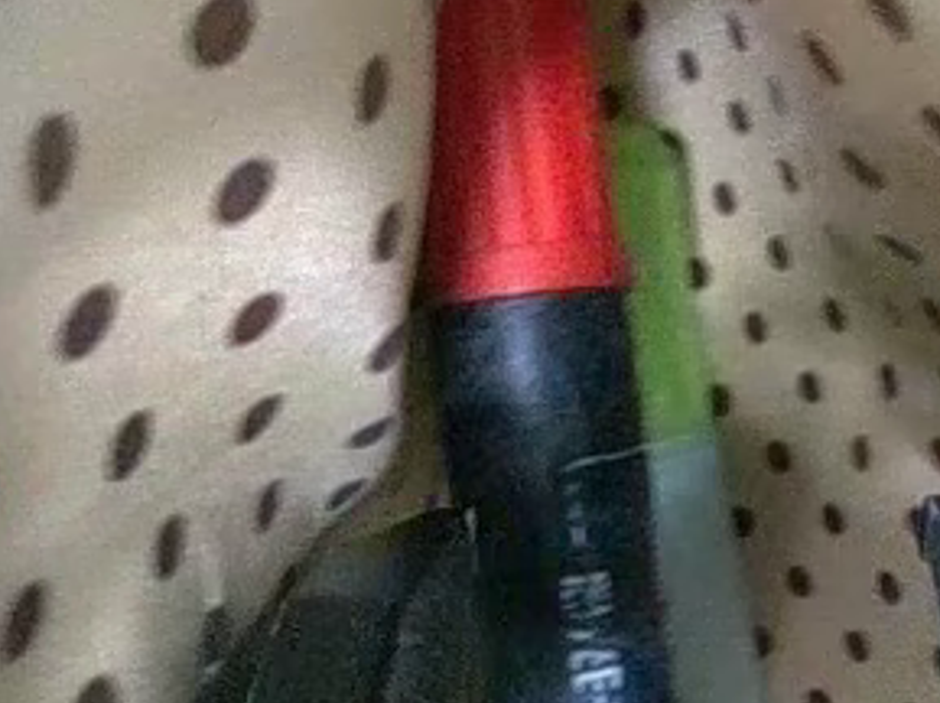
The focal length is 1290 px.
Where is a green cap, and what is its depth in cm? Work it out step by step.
Pixel: (652, 200)
Endpoints: (643, 125), (681, 435)
Apparent size = sqrt((681 - 643)^2 + (435 - 125)^2) = 312 px
Real size: about 3.2 cm
Depth = focal length * real size / apparent size = 1290 * 3.2 / 312 = 13.2 cm
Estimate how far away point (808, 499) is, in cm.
13.5
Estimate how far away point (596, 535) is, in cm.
11.5
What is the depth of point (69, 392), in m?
0.067
